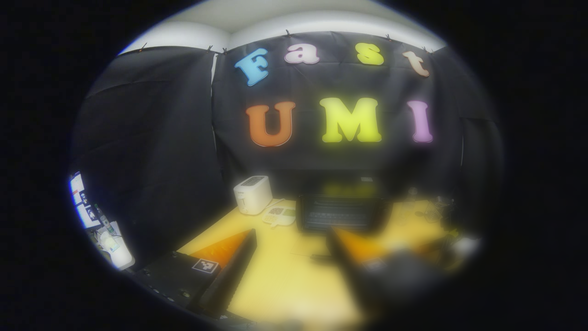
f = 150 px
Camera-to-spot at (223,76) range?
0.708 meters.
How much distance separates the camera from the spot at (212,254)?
0.081 meters.
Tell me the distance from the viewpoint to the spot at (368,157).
0.719 meters.
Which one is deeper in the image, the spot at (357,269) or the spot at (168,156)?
The spot at (168,156).
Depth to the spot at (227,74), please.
0.712 meters.
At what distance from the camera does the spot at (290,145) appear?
0.807 meters.
